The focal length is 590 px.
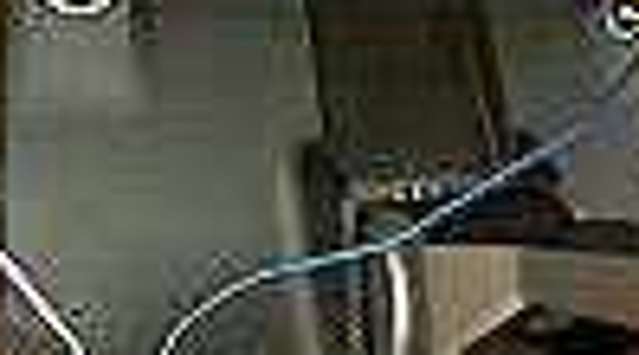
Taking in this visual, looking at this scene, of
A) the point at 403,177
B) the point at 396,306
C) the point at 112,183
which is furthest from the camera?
the point at 403,177

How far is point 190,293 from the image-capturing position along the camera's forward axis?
1.386 feet

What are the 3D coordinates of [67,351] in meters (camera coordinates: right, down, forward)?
(-0.159, 0.111, 0.407)

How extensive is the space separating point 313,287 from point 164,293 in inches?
3.96

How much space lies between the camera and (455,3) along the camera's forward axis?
58.4 centimetres

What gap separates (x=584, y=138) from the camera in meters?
0.563

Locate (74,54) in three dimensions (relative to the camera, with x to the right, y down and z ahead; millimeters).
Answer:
(-170, -87, 432)

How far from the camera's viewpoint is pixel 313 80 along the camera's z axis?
0.476 metres

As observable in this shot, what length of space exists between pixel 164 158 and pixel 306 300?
0.473ft

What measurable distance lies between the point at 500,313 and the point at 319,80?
269 mm

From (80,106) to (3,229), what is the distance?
0.093 meters

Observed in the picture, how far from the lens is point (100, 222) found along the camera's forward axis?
0.420 metres

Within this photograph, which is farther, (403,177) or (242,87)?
(403,177)

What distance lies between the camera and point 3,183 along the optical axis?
1.343 feet

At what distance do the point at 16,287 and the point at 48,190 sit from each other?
0.063 metres

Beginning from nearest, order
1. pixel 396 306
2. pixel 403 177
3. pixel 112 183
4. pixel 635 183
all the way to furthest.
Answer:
pixel 396 306 < pixel 112 183 < pixel 403 177 < pixel 635 183

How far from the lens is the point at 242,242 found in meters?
0.437

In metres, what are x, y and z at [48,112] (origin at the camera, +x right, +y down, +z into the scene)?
(-0.182, -0.045, 0.423)

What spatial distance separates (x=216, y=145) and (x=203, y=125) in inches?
0.68

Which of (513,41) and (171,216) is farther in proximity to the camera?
(513,41)

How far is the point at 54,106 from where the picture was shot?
0.424m

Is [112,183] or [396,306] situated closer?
[396,306]

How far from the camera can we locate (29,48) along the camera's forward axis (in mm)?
424
